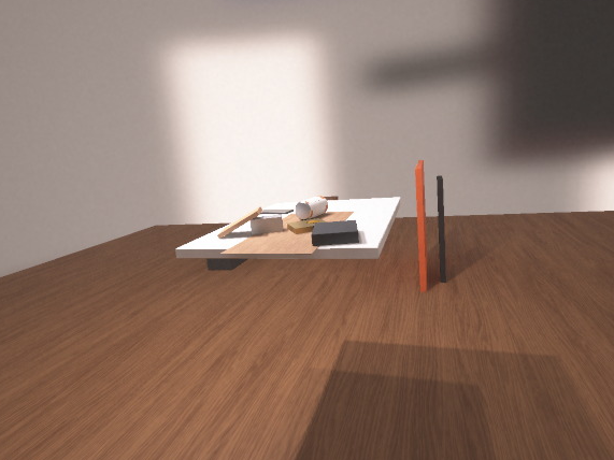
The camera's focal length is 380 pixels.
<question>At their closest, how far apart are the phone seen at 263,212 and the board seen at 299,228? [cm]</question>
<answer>25.3</answer>
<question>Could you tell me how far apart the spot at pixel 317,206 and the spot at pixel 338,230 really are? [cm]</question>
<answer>34.5</answer>
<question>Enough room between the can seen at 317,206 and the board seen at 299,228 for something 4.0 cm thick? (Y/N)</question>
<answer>Y</answer>
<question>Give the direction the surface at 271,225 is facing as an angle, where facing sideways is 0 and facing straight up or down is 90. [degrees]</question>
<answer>0</answer>
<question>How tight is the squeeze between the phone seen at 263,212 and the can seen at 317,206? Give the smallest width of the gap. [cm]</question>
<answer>11.1</answer>
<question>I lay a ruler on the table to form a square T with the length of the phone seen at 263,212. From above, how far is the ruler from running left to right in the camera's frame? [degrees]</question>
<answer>63</answer>
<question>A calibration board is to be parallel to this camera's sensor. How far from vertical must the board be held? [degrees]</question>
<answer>13</answer>
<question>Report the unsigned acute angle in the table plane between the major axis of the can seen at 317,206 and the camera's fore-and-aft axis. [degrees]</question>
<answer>34</answer>
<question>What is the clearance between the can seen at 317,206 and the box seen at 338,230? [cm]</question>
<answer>18.5</answer>
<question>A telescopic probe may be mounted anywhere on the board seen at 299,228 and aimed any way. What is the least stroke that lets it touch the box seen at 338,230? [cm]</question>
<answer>2.6</answer>
